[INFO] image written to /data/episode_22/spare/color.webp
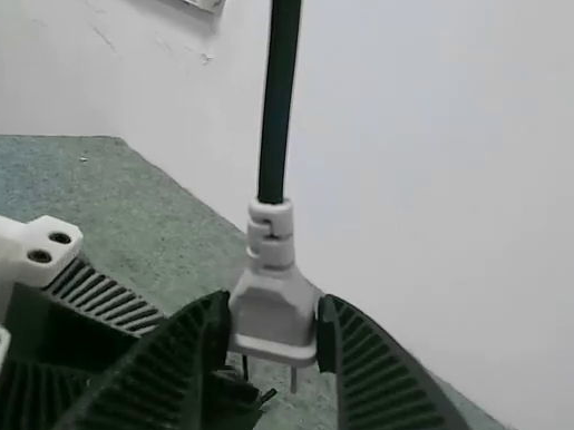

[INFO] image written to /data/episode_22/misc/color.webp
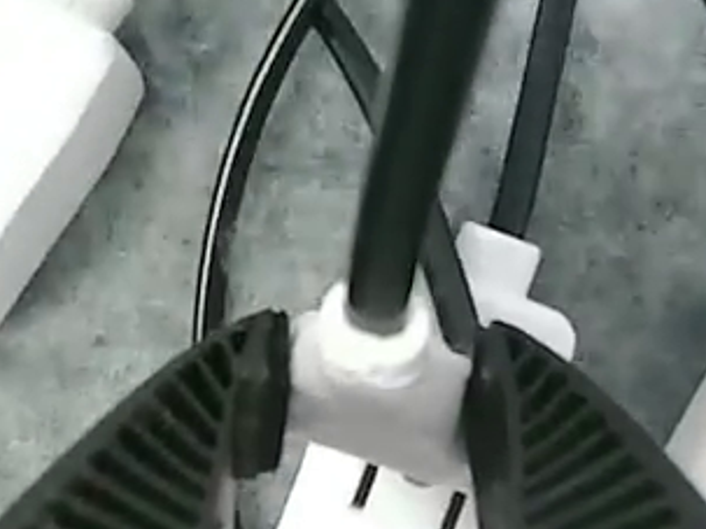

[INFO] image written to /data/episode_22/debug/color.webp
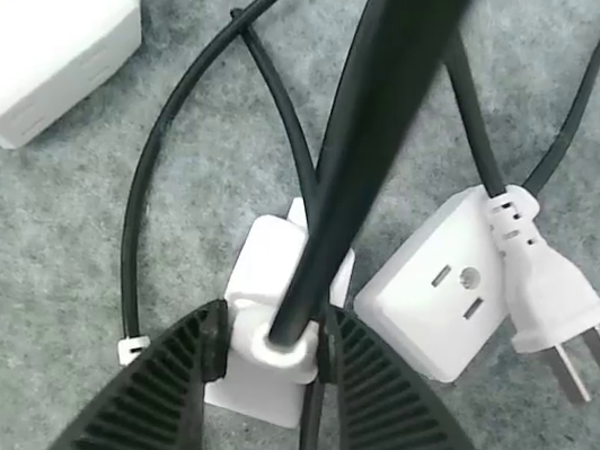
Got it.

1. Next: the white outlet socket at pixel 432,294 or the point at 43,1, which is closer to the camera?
The point at 43,1
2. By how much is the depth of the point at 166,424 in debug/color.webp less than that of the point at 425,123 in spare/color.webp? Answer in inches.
17.3 in
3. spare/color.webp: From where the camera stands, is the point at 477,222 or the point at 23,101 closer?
The point at 477,222
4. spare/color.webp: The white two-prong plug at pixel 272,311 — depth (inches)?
4.3 in
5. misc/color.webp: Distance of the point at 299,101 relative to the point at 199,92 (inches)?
0.6 in
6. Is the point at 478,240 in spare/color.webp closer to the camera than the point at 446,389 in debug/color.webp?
No
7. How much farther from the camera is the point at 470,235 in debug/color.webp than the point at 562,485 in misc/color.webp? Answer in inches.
2.4 in
